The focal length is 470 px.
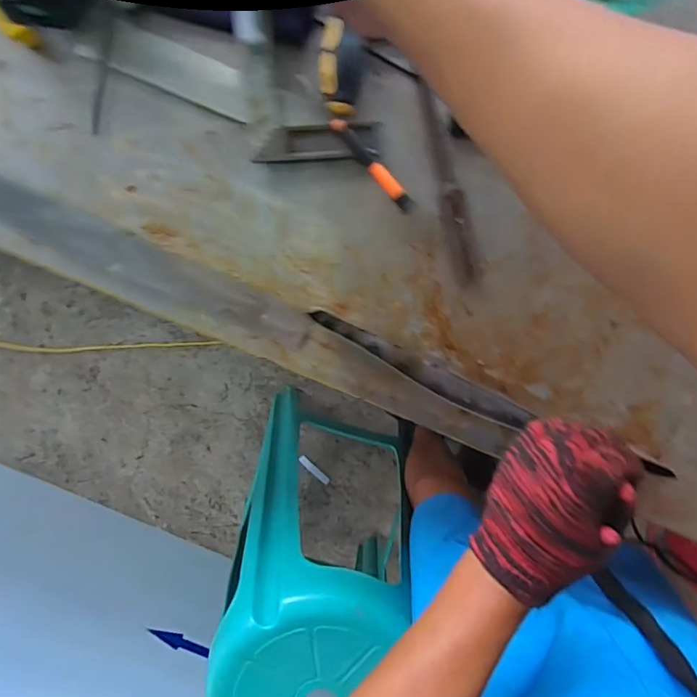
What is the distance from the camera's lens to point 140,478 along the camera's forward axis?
1277mm

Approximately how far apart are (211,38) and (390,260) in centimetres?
24.0

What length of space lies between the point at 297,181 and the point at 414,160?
0.350 feet

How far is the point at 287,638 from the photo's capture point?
0.566 meters

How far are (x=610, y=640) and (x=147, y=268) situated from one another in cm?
56.7

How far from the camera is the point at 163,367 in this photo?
3.980ft

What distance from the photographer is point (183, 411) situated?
121.9cm

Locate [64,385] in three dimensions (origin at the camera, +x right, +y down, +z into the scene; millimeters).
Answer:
(-743, 96, 1229)

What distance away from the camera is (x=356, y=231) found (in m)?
0.425

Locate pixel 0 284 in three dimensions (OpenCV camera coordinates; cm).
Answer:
(-89.2, -16.3, 120.4)

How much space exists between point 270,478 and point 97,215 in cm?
55.7

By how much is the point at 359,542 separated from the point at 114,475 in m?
0.690

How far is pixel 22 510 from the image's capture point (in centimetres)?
118.0

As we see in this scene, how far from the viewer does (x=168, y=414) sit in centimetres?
125.4

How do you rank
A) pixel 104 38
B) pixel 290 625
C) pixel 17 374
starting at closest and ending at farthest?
pixel 104 38 < pixel 290 625 < pixel 17 374

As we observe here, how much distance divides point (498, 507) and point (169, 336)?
1.025m

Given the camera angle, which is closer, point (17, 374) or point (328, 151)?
point (328, 151)

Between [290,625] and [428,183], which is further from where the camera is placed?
[290,625]

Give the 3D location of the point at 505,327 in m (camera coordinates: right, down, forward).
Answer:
(0.150, -0.020, 0.447)

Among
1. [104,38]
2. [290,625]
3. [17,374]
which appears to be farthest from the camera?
[17,374]

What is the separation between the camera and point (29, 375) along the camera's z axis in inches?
48.17

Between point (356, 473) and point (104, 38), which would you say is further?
point (356, 473)

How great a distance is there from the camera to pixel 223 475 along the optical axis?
1270 mm
